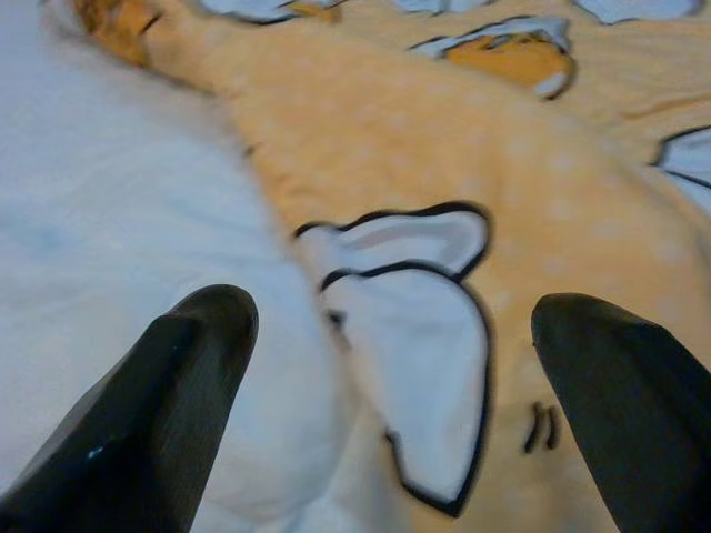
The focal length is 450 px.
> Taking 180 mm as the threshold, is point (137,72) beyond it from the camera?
Yes
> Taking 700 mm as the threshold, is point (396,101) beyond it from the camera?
No
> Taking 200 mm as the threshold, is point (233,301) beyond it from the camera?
No
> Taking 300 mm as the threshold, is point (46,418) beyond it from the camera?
No
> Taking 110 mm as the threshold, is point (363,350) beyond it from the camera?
Yes
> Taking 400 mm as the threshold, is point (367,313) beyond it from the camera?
No
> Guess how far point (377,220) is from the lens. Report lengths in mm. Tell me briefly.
About 260 mm from the camera.
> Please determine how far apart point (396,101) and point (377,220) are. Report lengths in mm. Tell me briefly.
I get 85 mm.
